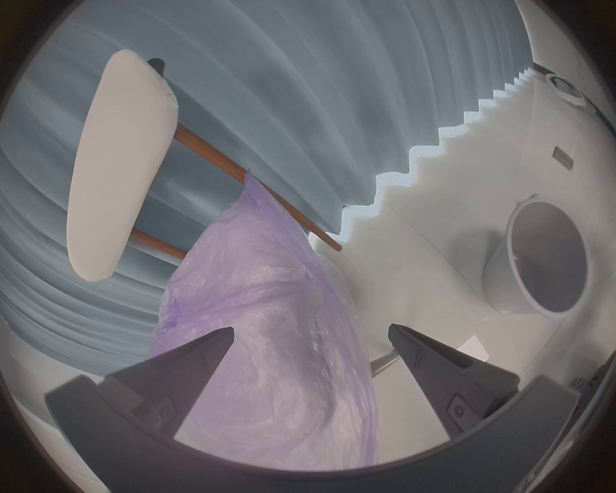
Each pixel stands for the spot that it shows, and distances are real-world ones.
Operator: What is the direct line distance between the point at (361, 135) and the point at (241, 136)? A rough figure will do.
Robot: My estimate is 41 cm.
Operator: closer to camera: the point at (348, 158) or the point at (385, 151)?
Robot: Looks like the point at (348, 158).
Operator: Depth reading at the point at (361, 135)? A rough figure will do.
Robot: It's about 50 cm away.
